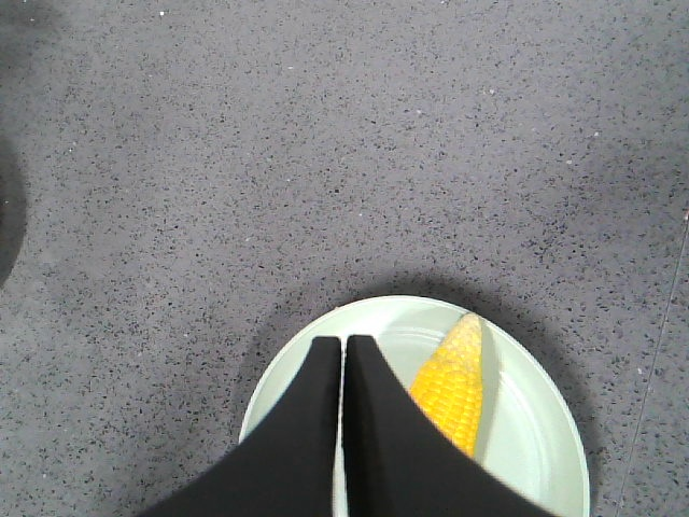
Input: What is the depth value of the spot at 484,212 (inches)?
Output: 14.0 in
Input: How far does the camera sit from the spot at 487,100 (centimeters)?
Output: 38.0 cm
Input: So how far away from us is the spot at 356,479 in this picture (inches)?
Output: 3.2 in
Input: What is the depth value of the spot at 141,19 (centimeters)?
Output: 47.5 cm
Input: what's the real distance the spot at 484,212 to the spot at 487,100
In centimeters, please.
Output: 8.5 cm
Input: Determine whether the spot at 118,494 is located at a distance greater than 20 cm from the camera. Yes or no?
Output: yes
